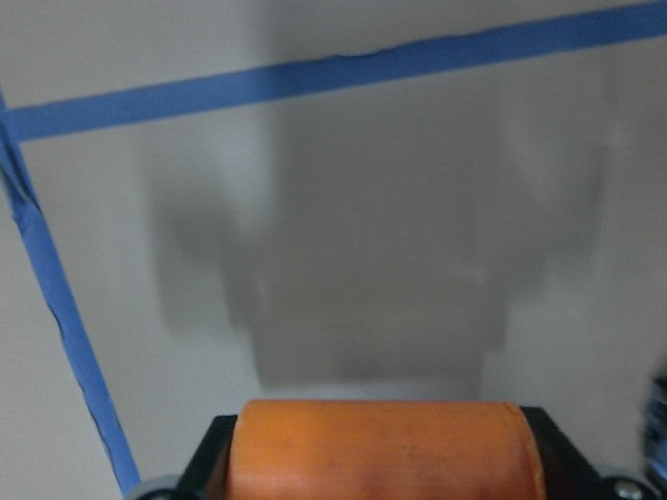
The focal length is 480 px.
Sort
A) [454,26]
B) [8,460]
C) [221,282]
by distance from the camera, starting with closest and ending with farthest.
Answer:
1. [454,26]
2. [221,282]
3. [8,460]

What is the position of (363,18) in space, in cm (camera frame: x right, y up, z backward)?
(0.8, 6.8, -14.0)

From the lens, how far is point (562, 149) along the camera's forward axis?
0.153 meters

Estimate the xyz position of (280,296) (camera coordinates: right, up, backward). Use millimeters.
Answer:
(-19, -16, -169)

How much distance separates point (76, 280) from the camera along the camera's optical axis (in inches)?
6.56

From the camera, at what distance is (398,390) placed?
183mm

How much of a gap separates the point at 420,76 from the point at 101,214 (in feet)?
0.364

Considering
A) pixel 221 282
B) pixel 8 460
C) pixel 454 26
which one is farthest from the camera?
pixel 8 460

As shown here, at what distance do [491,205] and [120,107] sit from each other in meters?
0.121

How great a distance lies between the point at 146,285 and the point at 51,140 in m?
0.055

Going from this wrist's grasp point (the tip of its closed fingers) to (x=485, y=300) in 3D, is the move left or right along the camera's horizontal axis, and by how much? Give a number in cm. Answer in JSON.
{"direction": "right", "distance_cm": 4.0}

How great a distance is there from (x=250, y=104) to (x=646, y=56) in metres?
0.120

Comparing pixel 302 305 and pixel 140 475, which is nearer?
pixel 302 305

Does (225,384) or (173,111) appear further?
(225,384)

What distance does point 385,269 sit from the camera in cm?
16.6

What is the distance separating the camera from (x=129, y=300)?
17.0cm

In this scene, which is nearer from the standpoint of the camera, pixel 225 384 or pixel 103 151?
pixel 103 151

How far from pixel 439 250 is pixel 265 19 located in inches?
3.56

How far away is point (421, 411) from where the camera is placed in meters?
0.132

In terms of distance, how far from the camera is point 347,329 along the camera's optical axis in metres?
0.174

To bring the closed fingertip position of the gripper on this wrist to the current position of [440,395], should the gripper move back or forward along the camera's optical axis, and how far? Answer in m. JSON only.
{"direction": "forward", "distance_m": 0.024}

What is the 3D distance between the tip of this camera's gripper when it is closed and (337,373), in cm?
2.6

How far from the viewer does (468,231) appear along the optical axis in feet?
0.532

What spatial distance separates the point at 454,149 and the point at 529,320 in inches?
2.69

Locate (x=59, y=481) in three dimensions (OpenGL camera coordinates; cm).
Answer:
(-11.3, -9.4, -19.6)

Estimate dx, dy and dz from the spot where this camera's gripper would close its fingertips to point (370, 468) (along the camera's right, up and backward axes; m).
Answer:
(-0.004, 0.004, 0.041)

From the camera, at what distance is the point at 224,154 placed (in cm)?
15.3
